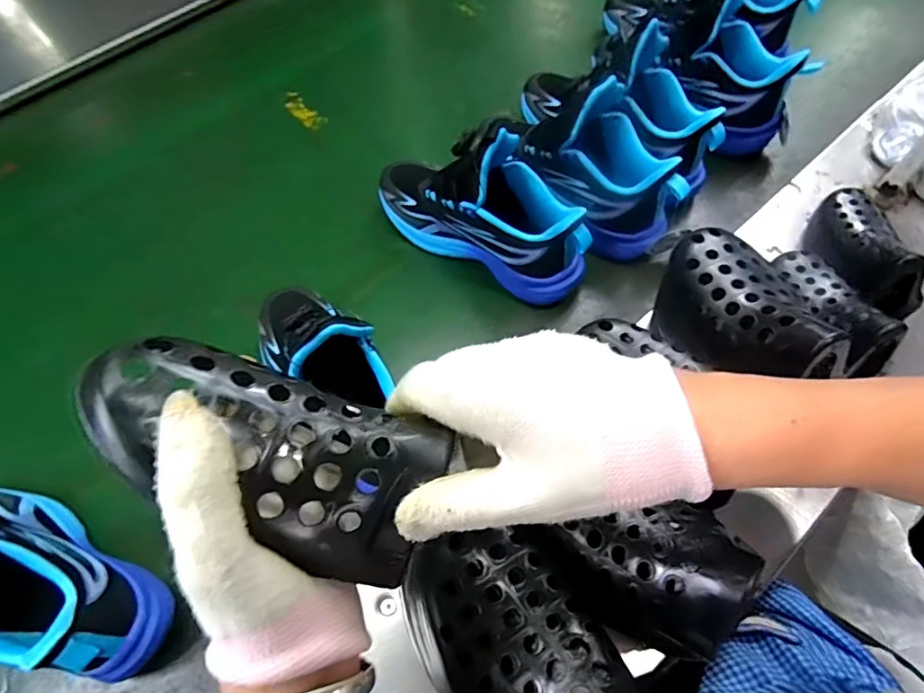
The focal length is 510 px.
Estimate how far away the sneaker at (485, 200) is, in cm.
52.8
